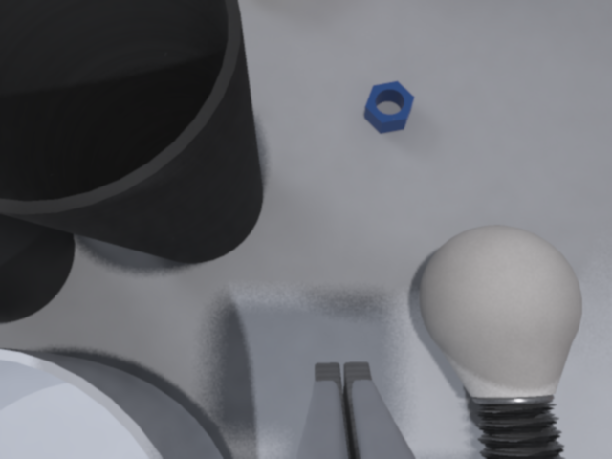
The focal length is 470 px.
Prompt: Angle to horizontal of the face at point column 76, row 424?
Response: 0 degrees

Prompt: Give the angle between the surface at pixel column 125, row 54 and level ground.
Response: 83 degrees

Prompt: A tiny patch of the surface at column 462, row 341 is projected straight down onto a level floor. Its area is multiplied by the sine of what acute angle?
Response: 32 degrees

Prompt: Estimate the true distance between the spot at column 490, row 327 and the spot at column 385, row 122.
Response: 4 inches

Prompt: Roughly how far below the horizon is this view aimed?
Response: 73 degrees

